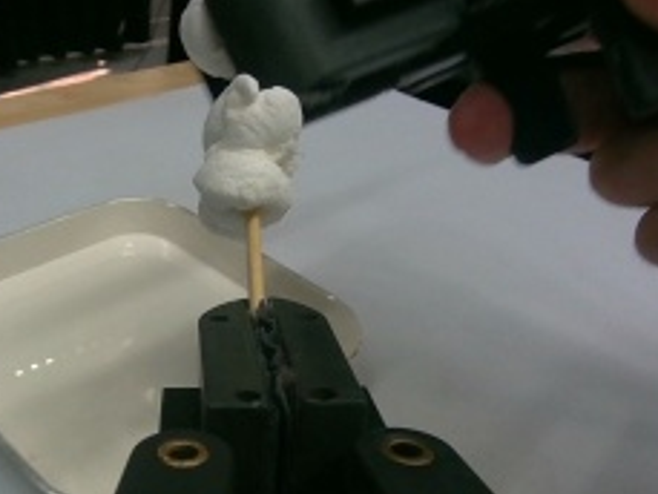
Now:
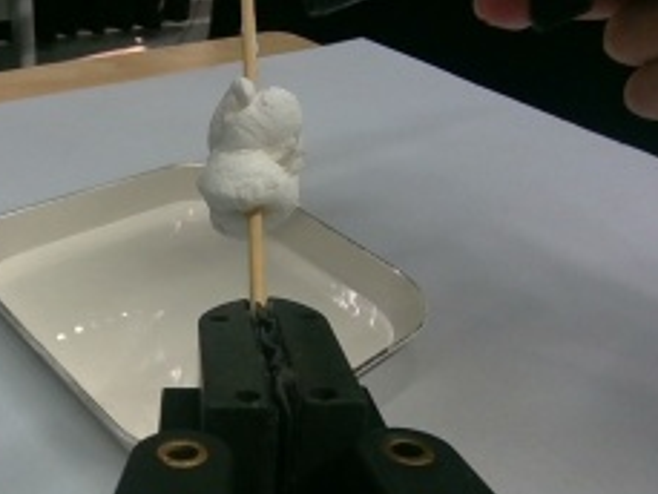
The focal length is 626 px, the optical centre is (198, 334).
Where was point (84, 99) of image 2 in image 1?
[25, 134]
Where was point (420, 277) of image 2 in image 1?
[364, 302]
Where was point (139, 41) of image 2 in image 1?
[102, 64]
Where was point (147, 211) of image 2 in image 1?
[85, 249]
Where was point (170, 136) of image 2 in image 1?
[112, 169]
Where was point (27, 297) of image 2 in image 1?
out of view
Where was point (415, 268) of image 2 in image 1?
[358, 294]
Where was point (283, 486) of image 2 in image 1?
on the gripper
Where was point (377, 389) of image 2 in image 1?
hidden
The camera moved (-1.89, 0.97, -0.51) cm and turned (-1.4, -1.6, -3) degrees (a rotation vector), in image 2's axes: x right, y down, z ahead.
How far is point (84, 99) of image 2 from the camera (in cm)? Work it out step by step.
In image 1: (25, 134)
Lens distortion: small
Corrected for the turn = (25, 134) rotated by (1.4, 1.6, 3) degrees = (53, 110)
Disparity in x = 53 − 84 = -31 px
Pixels from centre = 53 − 198 = -145 px
Depth = (focal length × move right − pixels from centre × move ahead) / disparity = (626 × (-1.89) − (-145) × (-0.51)) / (-31) = (-1183.14 − 73.95) / (-31) = -1257.09 / (-31) = 40.6 cm
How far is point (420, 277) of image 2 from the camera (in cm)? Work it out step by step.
In image 1: (364, 302)
Lens distortion: small
Corrected for the turn = (364, 302) rotated by (1.4, 1.6, 3) degrees = (385, 296)
Disparity in x = 385 − 420 = -35 px
Pixels from centre = 385 − 198 = 187 px
Depth = (focal length × move right − pixels from centre × move ahead) / disparity = (626 × (-1.89) − 187 × (-0.51)) / (-35) = (-1183.14 − (-95.37)) / (-35) = -1087.77 / (-35) = 31.1 cm
